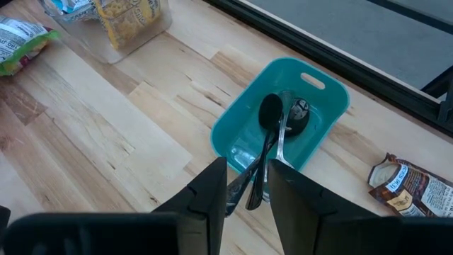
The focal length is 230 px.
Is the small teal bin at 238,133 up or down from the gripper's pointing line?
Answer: down
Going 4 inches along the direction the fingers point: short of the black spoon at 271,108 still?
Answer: yes
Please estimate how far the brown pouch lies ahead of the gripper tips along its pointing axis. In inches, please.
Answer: 4.3 inches
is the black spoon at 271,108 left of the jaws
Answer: no
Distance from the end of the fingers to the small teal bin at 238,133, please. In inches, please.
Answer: 7.6 inches
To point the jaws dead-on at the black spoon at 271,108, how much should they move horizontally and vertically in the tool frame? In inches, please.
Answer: right 1.8 inches / down 1.0 inches
